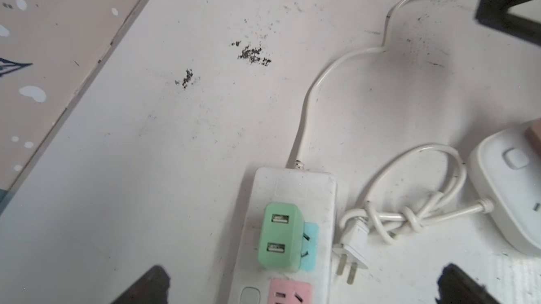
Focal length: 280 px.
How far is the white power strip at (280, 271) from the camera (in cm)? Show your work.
Actual size ~ 8.1 cm
Edges: (232, 267), (330, 276)
Size in the image = sqrt((330 - 232)**2 + (276 - 267)**2) = 98 px
Distance from the camera = focal length * actual size / size in the image = 280 * 8.1 / 98 = 23.1 cm
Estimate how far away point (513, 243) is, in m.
0.229
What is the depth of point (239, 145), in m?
0.312
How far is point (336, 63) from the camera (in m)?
0.340
